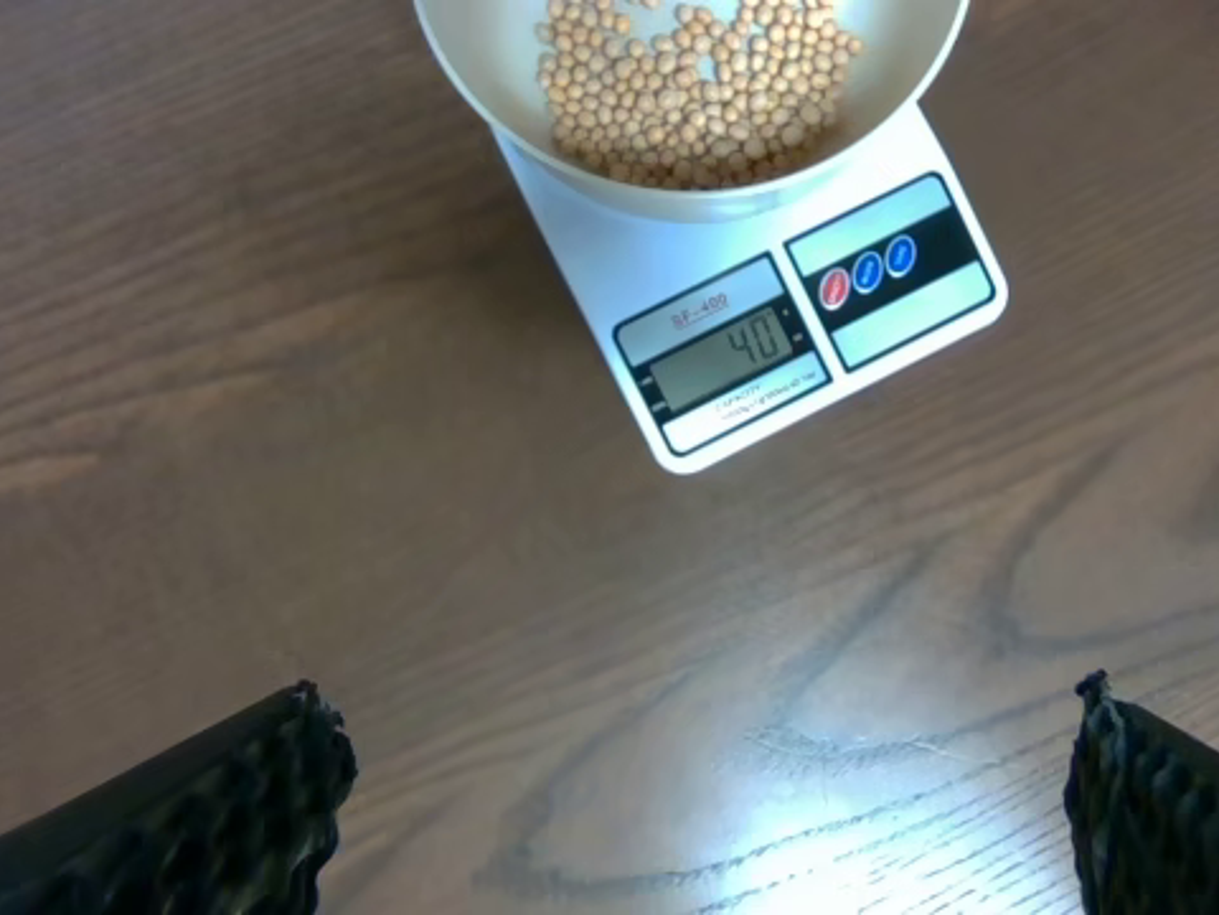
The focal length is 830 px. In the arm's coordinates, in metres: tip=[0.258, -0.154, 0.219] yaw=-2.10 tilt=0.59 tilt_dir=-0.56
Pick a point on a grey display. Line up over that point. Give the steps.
Grey display: at (747, 344)
Going straight down, the gripper lands at: (701, 621)
Gap right in the picture ≈ 0.016 m
Gap up in the picture ≈ 0.105 m
Picture right, in the arm's axes = (cos(yaw), sin(yaw)) = (cos(-2.10), sin(-2.10)) = (-0.505, -0.863)
Picture up, in the arm's axes = (-sin(yaw), cos(yaw)) = (0.863, -0.505)
Move = gap right * picture right + gap up * picture up = 0.016 * (-0.505, -0.863) + 0.105 * (0.863, -0.505) = (0.083, -0.067) m
Target = tip + move = (0.258, -0.154) + (0.083, -0.067) = (0.341, -0.221) m
Distance to move = sqrt(0.083^2 + (-0.067)^2) = 0.107 m
Lined up before the move (within 0.02 m)? 0.107 >= 0.02, so no
